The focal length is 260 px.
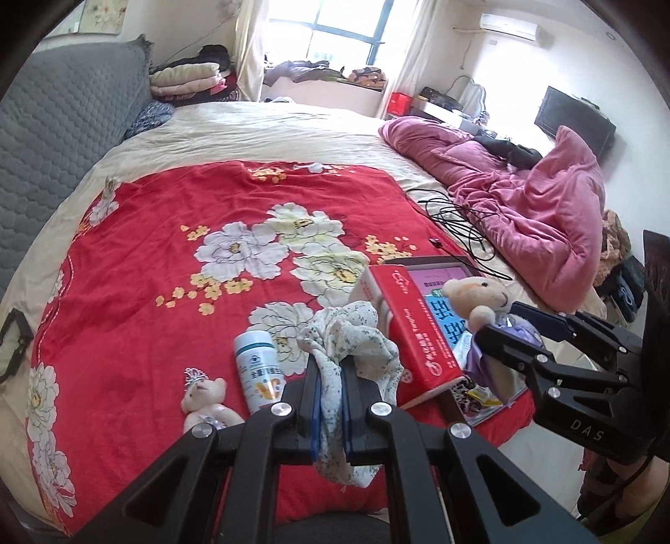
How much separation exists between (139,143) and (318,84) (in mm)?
2342

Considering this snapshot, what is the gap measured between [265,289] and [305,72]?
2829mm

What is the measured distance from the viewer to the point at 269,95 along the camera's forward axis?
2.04 meters

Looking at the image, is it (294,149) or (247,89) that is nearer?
(294,149)

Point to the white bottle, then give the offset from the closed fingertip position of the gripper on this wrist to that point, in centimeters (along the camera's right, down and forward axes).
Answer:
(257, 370), offset (-7.9, 4.8, 12.6)

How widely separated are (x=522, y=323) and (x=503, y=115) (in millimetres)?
3077

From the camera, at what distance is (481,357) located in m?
0.14

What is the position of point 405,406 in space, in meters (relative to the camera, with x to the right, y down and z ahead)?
(0.085, 0.132, 0.271)

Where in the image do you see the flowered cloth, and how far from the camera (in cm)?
(349, 351), 11.3 cm

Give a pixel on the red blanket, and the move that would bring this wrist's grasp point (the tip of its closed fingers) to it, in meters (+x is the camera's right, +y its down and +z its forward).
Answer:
(138,260), offset (-0.336, -0.091, 0.222)

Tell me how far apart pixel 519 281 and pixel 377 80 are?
2.98 m

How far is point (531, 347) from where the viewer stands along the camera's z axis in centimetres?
11.1

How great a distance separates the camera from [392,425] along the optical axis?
67 mm

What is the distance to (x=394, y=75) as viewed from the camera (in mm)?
2133

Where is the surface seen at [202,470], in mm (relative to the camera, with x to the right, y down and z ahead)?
(-33, 45, 47)

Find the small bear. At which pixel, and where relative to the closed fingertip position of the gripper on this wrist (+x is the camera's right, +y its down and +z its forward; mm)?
(205, 397), offset (-132, 75, 99)

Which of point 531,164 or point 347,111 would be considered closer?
point 531,164

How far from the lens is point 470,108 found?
236.6 cm

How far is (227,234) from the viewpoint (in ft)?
1.45

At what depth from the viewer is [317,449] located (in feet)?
0.22

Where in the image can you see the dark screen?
[576, 121]
